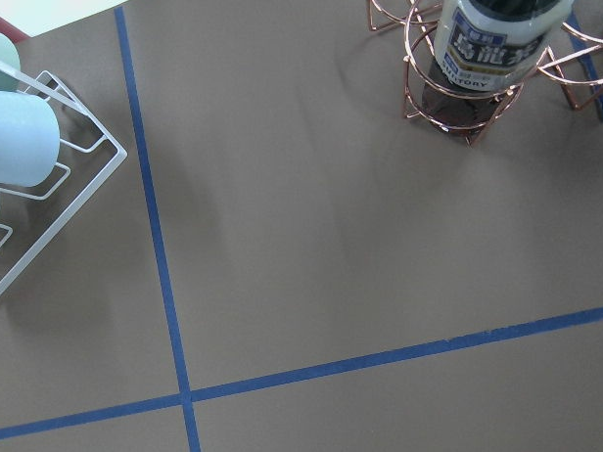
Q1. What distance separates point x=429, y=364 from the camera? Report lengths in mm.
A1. ~370 mm

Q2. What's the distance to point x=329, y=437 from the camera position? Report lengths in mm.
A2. ~380 mm

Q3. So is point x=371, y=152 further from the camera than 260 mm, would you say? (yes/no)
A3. Yes

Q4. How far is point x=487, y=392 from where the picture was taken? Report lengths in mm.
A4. ~359 mm

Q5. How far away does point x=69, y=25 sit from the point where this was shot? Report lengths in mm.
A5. ~483 mm

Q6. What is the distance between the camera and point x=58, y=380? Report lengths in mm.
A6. ~436 mm

